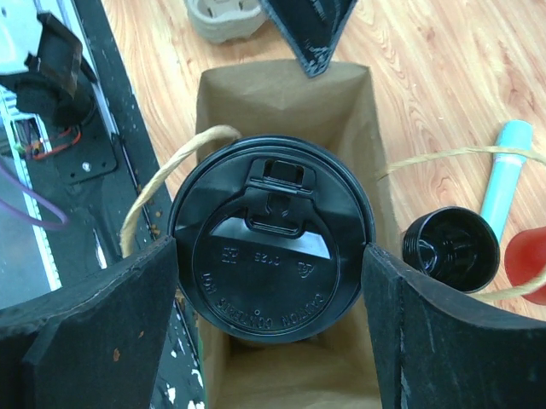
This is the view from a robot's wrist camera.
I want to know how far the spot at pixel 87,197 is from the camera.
47.0 cm

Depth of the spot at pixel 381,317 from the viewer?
11.3 cm

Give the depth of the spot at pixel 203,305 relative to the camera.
14.8 cm

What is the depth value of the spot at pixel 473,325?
6.1 cm

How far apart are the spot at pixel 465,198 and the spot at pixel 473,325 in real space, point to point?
51.8 cm

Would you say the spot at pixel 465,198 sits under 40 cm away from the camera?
no

